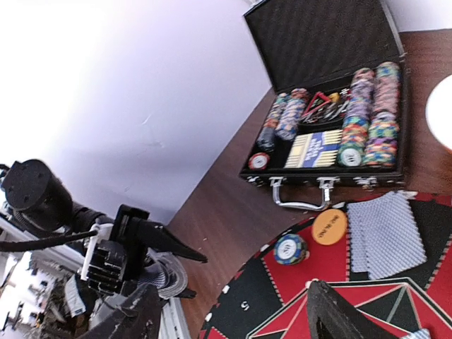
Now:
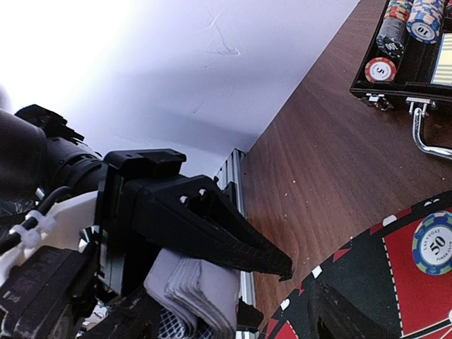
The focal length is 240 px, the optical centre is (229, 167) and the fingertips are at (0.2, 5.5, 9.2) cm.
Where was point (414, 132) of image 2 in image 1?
[275, 196]
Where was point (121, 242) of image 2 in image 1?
[129, 243]
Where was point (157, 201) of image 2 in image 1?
[148, 225]
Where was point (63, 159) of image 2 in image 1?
[76, 208]
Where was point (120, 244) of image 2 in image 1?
[129, 244]
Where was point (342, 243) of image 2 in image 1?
[239, 267]
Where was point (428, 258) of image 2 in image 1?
[282, 256]
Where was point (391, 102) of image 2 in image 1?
[264, 181]
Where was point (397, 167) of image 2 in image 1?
[268, 217]
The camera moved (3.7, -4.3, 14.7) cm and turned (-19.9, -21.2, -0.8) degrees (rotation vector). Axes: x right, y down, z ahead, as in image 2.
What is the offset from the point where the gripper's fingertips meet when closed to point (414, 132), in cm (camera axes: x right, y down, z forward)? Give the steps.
Match in image 1: (275, 196)
Lens distortion: too large to triangulate
Estimated depth ≈ 16.6 cm
Right of the camera ≈ 16.3 cm
Down from the camera ≈ -3.1 cm
From the fingertips = (right, down, depth) - fingertips = (16.3, -3.1, 16.6) - (0.2, 5.5, 9.2) = (16.1, -8.6, 7.4) cm
Between the fingers? no
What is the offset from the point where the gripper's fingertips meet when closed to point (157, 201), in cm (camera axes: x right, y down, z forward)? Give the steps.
Match in image 1: (148, 225)
Lens distortion: too large to triangulate
Estimated depth ≈ 9.9 cm
Right of the camera = (x - centre x) · depth / focal length = (157 - 229) · 9.9 / 240 = -3.0 cm
Down from the camera = (y - centre y) · depth / focal length = (201 - 167) · 9.9 / 240 = 1.4 cm
From the fingertips = (right, down, depth) - fingertips = (-3.0, 1.4, 9.9) - (0.2, 5.5, 9.2) = (-3.2, -4.1, 0.7) cm
Between the fingers? no
